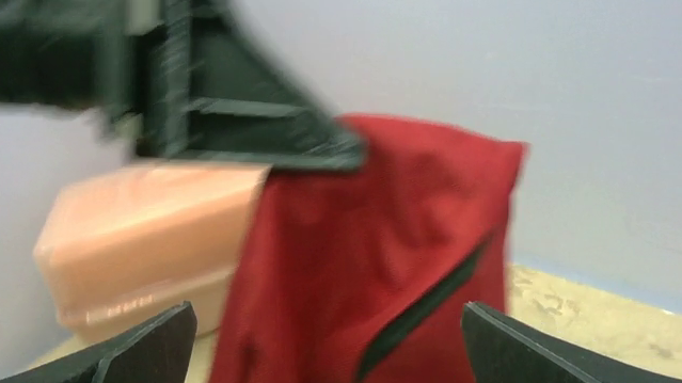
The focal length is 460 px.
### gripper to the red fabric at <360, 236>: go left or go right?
right

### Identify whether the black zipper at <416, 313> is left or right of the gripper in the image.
right

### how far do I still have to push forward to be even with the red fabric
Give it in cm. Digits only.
6.2

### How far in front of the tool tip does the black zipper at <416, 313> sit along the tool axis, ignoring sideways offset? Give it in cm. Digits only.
2.2

